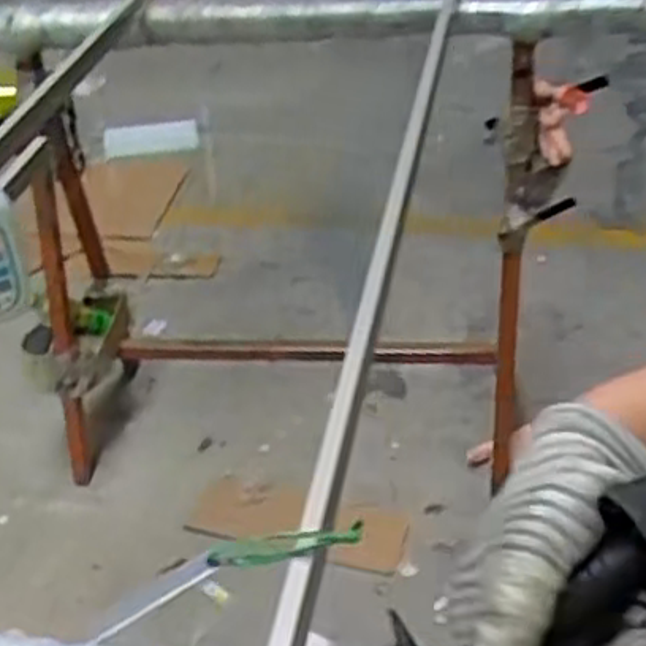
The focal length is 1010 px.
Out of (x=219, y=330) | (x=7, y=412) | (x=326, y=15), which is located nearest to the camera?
(x=326, y=15)

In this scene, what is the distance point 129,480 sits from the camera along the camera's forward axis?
6.484ft

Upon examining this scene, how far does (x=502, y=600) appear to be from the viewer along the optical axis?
36.4cm

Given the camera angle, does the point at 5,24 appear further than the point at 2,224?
Yes

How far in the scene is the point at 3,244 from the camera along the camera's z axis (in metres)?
0.83

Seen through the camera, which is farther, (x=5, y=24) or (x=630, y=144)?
(x=630, y=144)

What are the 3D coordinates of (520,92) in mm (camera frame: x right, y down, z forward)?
(303, -355, 1570)

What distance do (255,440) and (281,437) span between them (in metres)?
0.05

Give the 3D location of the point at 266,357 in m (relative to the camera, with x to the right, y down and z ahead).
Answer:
(-0.107, 0.065, 1.930)

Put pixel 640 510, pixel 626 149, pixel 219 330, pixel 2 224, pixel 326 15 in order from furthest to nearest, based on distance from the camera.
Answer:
pixel 626 149, pixel 219 330, pixel 326 15, pixel 2 224, pixel 640 510

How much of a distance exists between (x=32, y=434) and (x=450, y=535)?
777mm

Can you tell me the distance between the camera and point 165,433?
2027 mm

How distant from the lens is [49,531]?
1.84 metres

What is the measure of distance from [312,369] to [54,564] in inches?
23.46

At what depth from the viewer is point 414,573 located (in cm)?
174.8

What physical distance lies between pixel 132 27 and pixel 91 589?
98.1 cm

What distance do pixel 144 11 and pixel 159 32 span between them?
3.9 centimetres

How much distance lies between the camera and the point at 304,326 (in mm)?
2363

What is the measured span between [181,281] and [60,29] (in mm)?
991

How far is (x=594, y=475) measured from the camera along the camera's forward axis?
1.275 ft

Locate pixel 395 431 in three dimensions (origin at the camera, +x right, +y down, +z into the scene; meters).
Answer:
(0.143, 0.215, 2.013)

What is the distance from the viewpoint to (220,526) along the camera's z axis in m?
1.82

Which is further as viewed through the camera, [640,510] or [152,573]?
[152,573]
